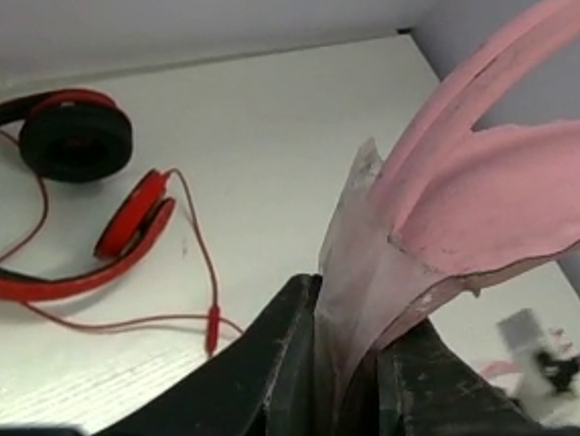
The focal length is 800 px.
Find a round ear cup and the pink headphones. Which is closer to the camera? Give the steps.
Round ear cup: at (76, 138), depth ≈ 65.3 cm
Pink headphones: at (445, 220), depth ≈ 12.5 cm
Compare the depths: 12.5 < 65.3
Closer: pink headphones
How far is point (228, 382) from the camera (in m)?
0.094
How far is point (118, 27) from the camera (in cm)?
73.4
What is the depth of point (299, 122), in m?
0.874
